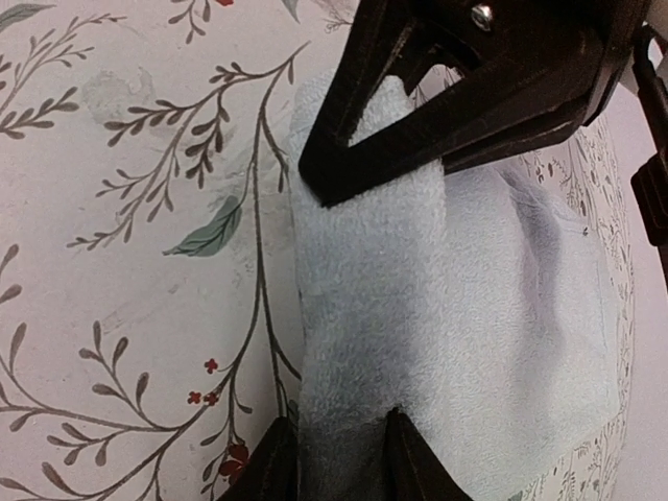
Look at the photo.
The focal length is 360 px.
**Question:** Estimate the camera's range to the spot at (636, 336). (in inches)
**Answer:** The depth is 14.2 in.

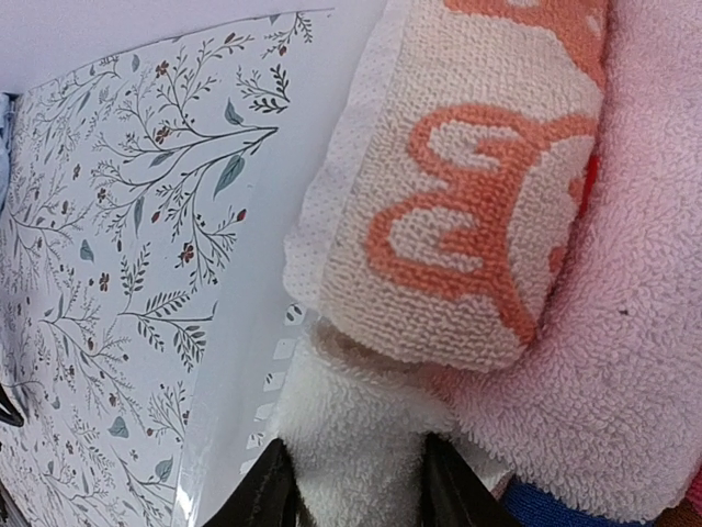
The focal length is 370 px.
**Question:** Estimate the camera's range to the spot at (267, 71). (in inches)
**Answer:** The depth is 9.0 in.

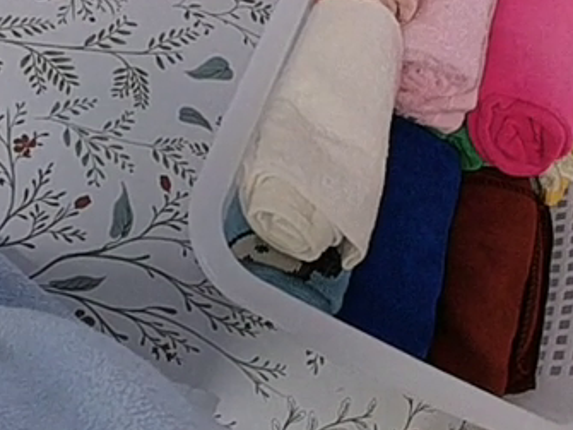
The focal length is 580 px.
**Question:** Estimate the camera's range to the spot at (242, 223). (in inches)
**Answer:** The depth is 11.0 in.

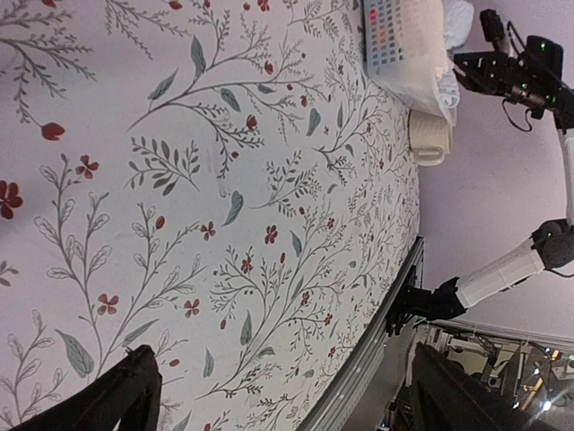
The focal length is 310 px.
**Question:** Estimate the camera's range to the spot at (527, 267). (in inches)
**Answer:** The depth is 17.0 in.

